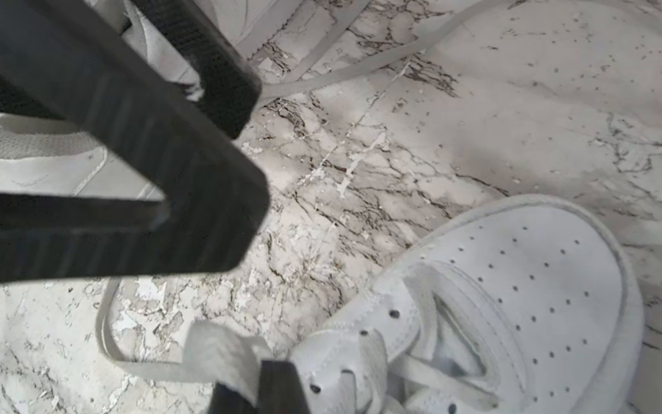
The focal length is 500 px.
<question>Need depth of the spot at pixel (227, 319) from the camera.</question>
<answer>approximately 27.8 centimetres</answer>
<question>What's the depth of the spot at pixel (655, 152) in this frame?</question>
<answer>approximately 27.7 centimetres</answer>
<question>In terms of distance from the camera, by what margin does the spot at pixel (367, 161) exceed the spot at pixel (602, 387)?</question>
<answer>approximately 8.3 centimetres</answer>
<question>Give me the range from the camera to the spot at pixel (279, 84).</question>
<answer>approximately 31.9 centimetres</answer>
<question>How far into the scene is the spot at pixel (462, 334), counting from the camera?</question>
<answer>approximately 19.7 centimetres</answer>
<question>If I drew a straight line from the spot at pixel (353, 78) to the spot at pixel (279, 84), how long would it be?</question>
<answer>approximately 4.8 centimetres</answer>
